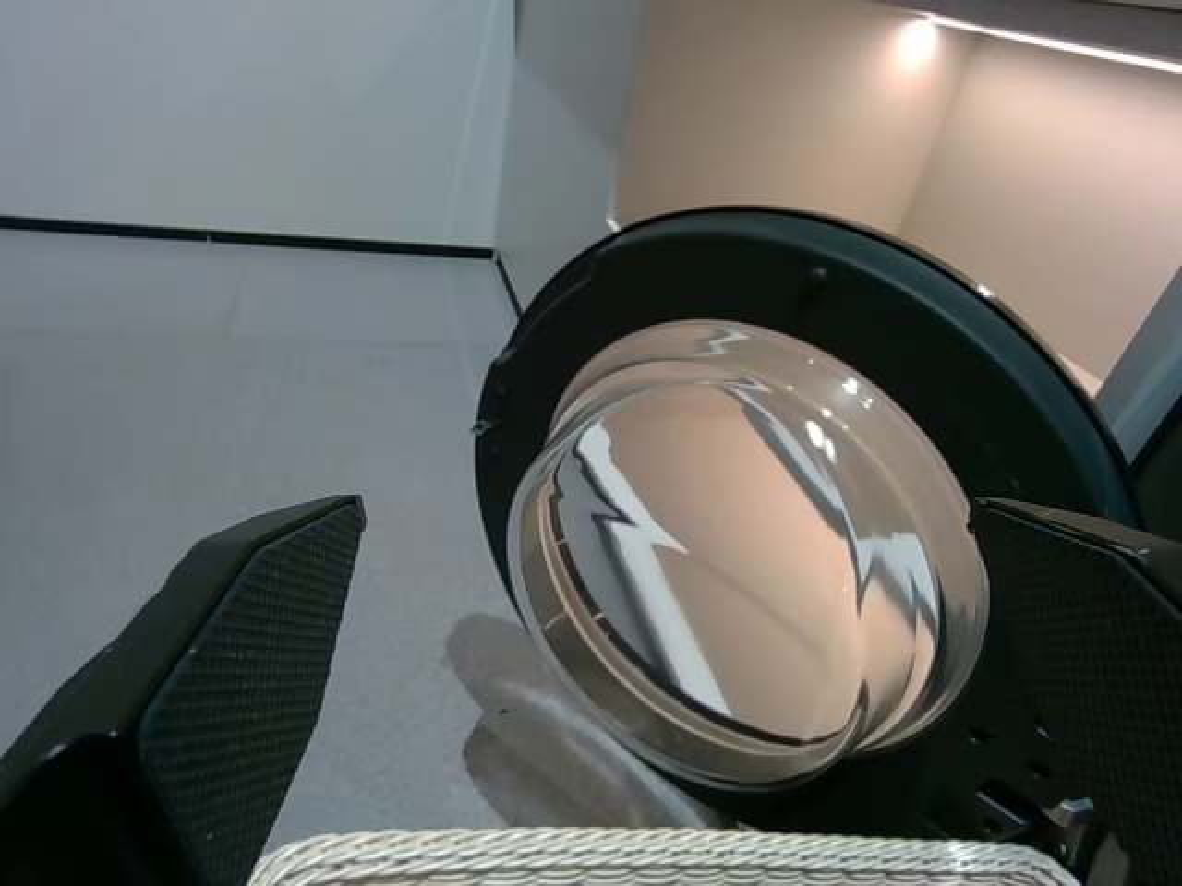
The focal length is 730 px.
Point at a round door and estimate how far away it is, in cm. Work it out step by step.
Pixel: (739, 573)
Endpoints: (665, 771), (903, 244)
Size in the image = √((903 - 665)² + (771 - 244)²) = 578 px
True size ≈ 31.4 cm
Distance = focal length × true size / size in the image = 730 × 31.4 / 578 = 39.7 cm
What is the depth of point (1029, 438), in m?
0.307
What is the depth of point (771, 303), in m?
0.350
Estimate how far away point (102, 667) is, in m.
0.066
